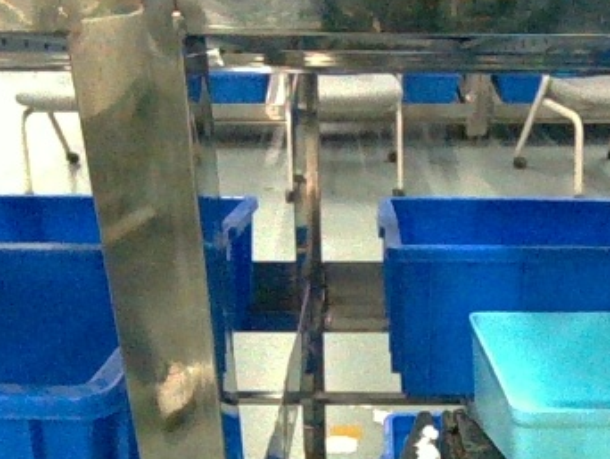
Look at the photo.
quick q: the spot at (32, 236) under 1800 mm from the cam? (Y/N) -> Y.
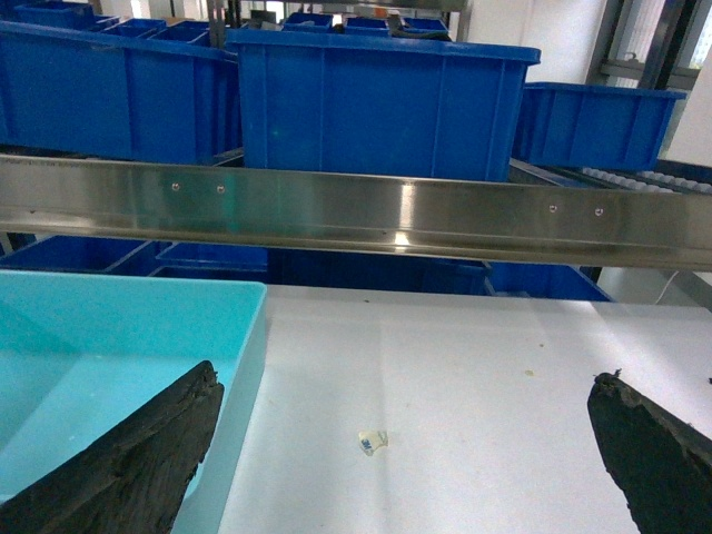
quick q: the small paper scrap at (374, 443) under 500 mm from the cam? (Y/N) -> Y.
